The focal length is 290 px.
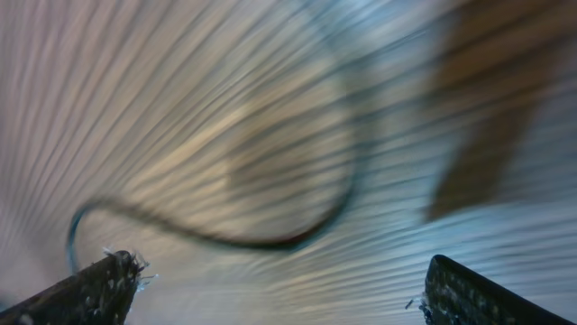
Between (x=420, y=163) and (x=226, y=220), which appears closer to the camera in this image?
(x=420, y=163)

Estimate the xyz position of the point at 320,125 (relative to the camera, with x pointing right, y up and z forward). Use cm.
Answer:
(1.2, 1.3, 10.7)

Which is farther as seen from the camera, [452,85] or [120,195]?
[120,195]

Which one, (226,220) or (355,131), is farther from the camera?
(226,220)

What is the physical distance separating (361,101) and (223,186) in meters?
0.08

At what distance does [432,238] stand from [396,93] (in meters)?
0.06

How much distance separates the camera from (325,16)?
0.09m

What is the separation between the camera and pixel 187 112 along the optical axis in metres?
0.13

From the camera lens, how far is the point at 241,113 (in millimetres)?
118

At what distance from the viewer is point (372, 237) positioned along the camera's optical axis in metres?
0.12

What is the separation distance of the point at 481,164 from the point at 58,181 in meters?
0.26

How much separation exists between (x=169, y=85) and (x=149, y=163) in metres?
0.05

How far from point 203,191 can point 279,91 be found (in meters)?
0.07

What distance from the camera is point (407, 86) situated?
0.291 ft

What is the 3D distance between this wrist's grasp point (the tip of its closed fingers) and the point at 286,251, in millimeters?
54

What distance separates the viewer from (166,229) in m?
0.18

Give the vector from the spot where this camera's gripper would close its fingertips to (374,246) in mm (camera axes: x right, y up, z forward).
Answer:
(37, -1, 28)

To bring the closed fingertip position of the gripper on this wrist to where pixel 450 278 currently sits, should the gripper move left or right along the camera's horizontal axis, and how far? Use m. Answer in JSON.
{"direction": "right", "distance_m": 0.047}

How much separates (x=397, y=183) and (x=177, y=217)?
127mm

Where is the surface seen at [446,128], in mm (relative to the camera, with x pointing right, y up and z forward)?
(49, 10, 90)

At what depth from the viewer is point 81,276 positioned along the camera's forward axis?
0.07 m

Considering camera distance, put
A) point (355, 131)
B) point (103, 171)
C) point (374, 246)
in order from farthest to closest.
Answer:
point (103, 171), point (374, 246), point (355, 131)

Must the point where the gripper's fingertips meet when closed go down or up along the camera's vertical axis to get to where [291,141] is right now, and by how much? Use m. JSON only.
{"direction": "up", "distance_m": 0.042}

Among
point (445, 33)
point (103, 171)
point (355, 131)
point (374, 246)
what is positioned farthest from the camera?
point (103, 171)

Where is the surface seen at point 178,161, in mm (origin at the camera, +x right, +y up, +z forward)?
(-54, 0, 148)

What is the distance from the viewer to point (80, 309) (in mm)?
67

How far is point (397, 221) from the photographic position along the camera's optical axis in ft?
0.37
